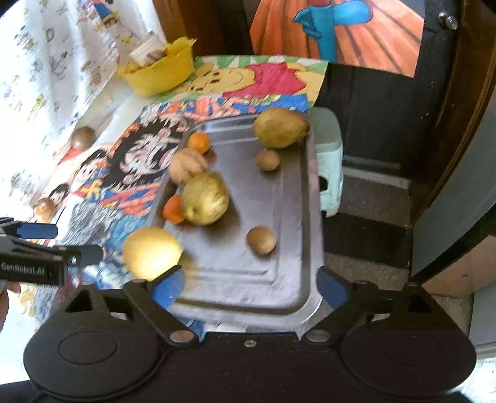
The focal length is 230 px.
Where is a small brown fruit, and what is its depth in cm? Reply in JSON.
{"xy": [261, 240], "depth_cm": 21.7}
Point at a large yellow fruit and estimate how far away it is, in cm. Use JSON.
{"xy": [152, 253], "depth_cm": 20.6}
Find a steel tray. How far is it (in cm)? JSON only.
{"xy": [279, 201], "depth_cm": 26.1}
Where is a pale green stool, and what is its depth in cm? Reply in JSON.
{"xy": [328, 173], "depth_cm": 76.2}
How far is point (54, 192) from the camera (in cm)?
37.2
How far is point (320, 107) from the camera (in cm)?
83.0
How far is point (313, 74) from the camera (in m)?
0.435
